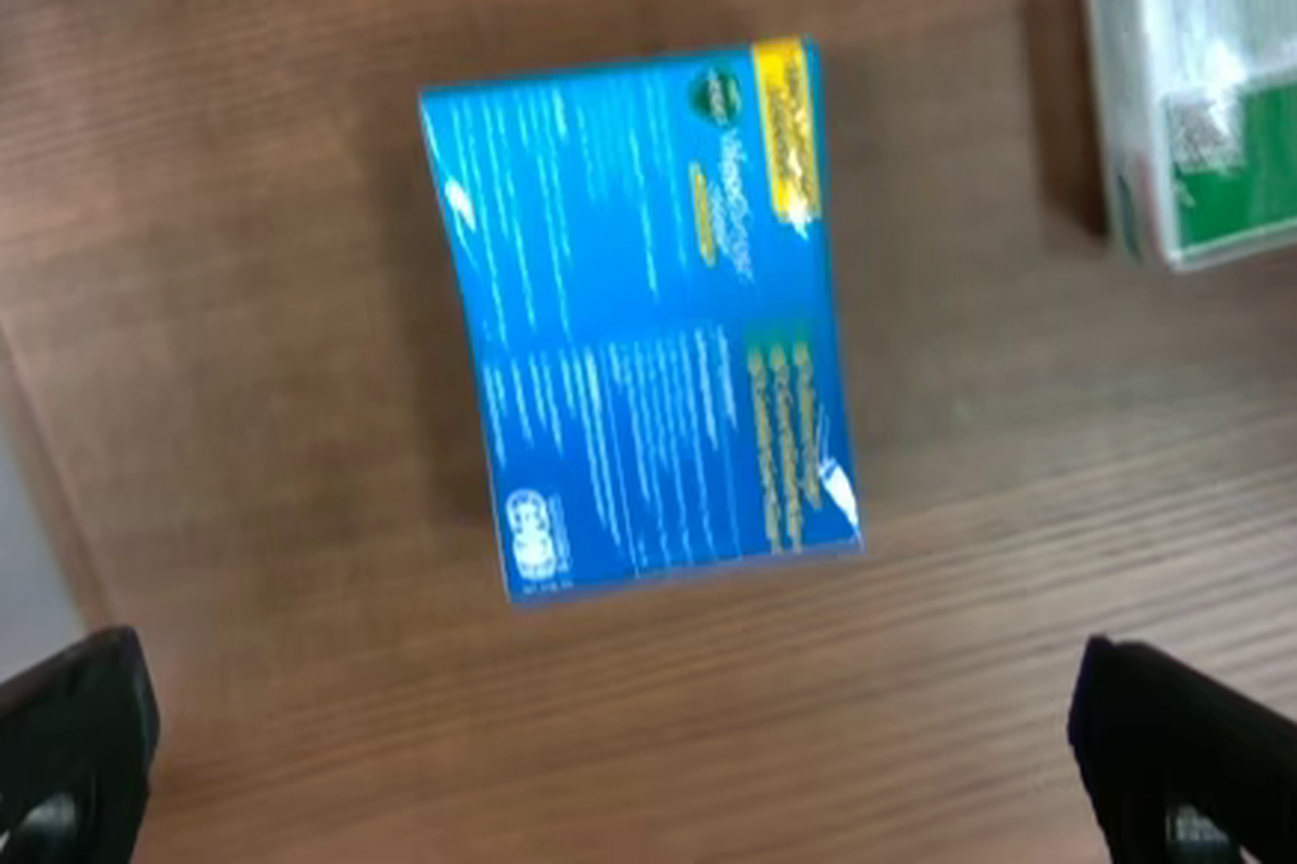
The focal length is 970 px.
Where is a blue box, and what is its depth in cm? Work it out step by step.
Position in the image: (630, 170)
Edges: (617, 66), (688, 572)
Span in pixels = sqrt((688 - 617)^2 + (572 - 66)^2) = 511 px
Real span: about 10.9 cm
Depth = focal length * real span / span in pixels = 970 * 10.9 / 511 = 20.7 cm
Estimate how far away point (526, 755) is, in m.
0.253
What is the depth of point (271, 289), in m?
0.223
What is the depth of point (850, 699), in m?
0.258
